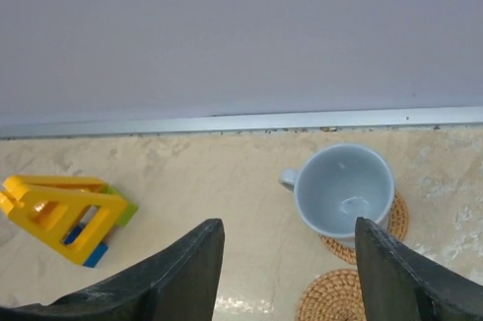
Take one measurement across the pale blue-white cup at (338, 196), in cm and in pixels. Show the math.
Physical size ~ 8.6 cm
Opposite edges: (302, 218), (388, 167)
Size in the image = sqrt((388 - 302)**2 + (218 - 167)**2) = 100 px
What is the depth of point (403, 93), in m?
0.45
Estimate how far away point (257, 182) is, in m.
0.47
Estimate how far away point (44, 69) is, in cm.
49.1
